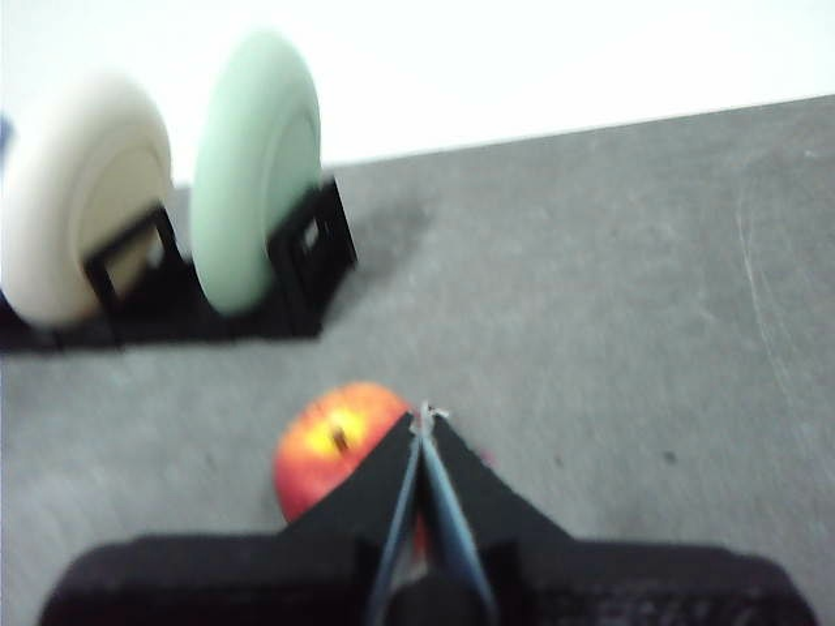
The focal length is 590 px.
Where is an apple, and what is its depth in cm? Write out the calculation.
Position in the image: (341, 427)
Endpoints: (277, 496), (378, 385)
Size in pixels = √((378 − 277)² + (496 − 385)²) = 150 px
Actual size ≈ 6.2 cm
Distance = focal length × actual size ÷ size in pixels = 590 × 6.2 ÷ 150 = 24.4 cm
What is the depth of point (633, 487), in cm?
27.1
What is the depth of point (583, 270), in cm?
44.0
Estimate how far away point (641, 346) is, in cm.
35.3
